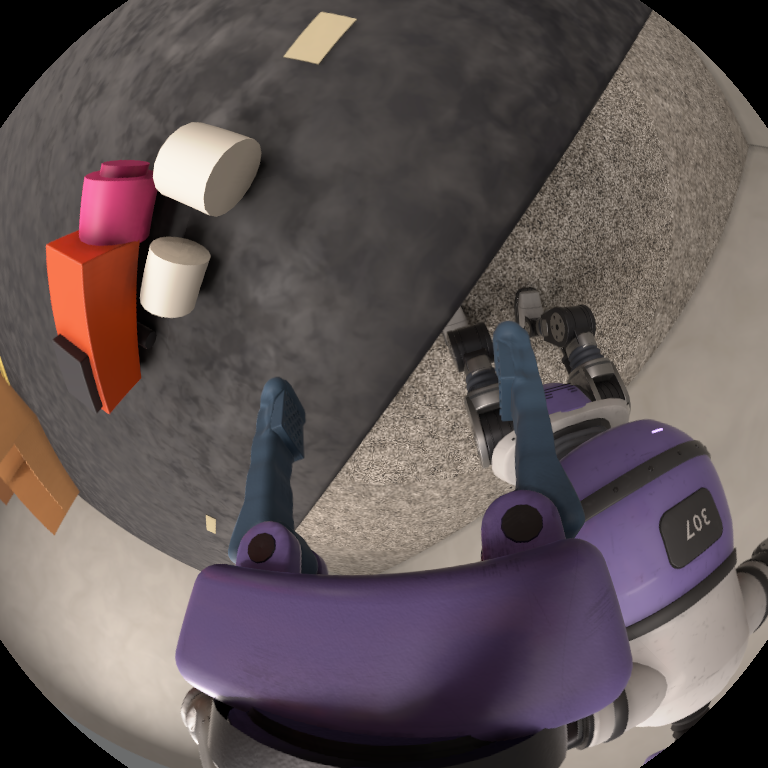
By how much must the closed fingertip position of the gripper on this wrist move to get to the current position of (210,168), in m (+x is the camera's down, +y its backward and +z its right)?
(-0.151, 0.005, -0.129)

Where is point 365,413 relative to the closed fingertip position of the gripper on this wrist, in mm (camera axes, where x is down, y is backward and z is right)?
(43, -216, -27)

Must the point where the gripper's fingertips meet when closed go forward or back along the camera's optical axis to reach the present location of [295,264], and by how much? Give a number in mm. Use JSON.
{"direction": "forward", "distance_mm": 111}

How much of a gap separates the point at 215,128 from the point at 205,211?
0.252 ft

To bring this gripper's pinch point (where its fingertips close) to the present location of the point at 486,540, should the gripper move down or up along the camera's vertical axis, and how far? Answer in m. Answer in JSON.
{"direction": "down", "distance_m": 0.038}

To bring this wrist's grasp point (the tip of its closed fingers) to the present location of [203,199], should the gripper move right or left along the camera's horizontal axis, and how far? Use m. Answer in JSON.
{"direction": "left", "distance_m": 0.142}

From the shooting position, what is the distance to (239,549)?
0.197 feet

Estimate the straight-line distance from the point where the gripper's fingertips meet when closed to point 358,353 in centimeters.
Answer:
17.2

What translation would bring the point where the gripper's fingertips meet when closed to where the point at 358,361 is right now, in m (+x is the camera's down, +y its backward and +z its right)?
(-0.019, -0.173, -0.032)

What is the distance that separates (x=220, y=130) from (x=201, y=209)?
0.234ft

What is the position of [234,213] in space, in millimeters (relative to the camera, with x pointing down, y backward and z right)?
(-170, -213, -149)

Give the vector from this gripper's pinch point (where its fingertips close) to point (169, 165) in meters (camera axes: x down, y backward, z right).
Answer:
(-0.165, 0.014, -0.171)

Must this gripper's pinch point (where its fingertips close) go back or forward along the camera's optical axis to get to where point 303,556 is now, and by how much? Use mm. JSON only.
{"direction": "back", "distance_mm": 72}

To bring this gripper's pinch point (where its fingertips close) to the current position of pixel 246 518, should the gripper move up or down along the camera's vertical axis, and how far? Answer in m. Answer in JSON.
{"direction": "down", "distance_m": 0.047}

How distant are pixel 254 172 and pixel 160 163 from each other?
0.301ft

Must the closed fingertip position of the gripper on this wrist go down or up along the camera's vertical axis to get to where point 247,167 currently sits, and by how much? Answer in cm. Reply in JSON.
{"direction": "up", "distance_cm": 18.4}

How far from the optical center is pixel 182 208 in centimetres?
20.1

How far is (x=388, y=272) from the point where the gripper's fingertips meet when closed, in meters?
0.154

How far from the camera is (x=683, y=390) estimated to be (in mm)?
857

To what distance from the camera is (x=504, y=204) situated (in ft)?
0.679
